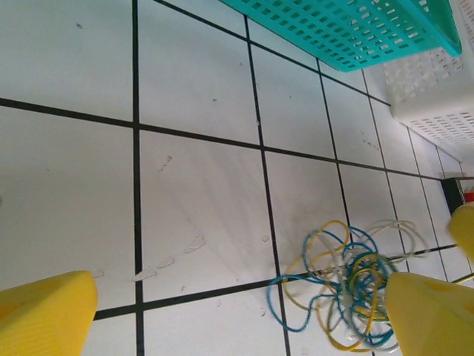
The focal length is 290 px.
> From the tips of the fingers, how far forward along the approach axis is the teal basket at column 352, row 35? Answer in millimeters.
around 229 mm
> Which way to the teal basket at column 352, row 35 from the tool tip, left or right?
right
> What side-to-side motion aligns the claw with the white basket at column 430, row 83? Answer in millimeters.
right 233 mm
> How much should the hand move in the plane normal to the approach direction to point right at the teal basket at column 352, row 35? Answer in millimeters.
right 105 mm, up 72 mm
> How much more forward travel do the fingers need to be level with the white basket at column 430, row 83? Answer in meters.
around 0.298 m
